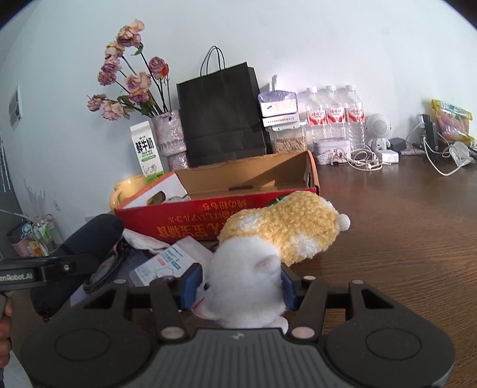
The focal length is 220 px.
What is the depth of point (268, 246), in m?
0.141
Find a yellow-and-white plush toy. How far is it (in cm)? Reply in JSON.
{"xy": [268, 235], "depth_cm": 14.8}
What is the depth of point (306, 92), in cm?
60.0
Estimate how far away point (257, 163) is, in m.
0.476
